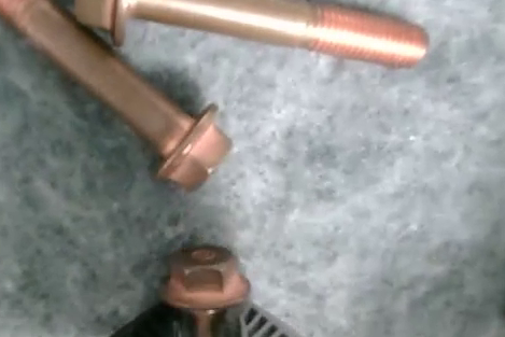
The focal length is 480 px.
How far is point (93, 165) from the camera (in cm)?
10.9
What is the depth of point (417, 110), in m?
0.119
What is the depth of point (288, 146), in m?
0.116
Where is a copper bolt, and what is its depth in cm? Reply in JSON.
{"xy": [333, 29], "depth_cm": 10.6}
